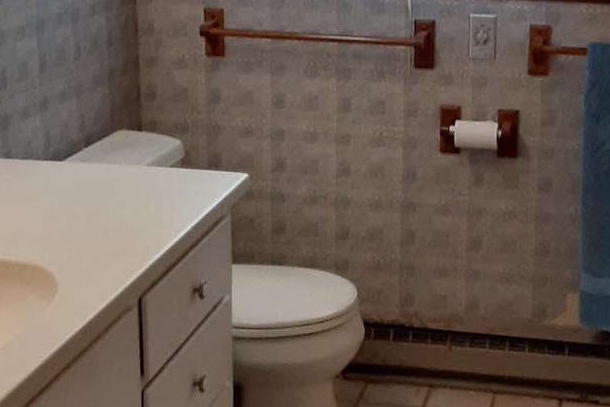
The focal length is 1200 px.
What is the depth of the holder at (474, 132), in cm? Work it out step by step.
Edges: (439, 131), (519, 134)
Physical size ≈ 20.6 cm
Size in pixels = √((519 − 439)² + (134 − 131)²) = 80 px
Depth = focal length × physical size / size in pixels = 1200 × 20.6 / 80 = 309.0 cm
